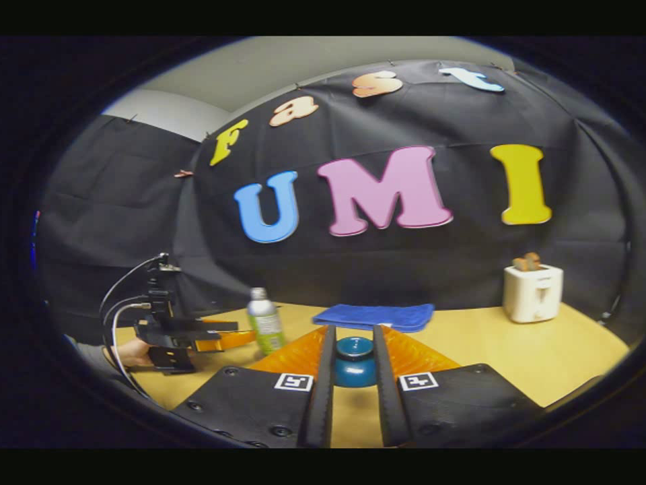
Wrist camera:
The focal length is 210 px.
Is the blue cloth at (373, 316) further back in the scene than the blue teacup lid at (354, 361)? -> yes
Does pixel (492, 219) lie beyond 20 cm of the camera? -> yes
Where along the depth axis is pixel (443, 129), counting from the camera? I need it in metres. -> approximately 0.396 m
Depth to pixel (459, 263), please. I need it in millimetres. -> approximately 448 mm
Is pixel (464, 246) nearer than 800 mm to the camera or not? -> yes
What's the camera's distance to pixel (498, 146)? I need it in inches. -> approximately 12.3 in
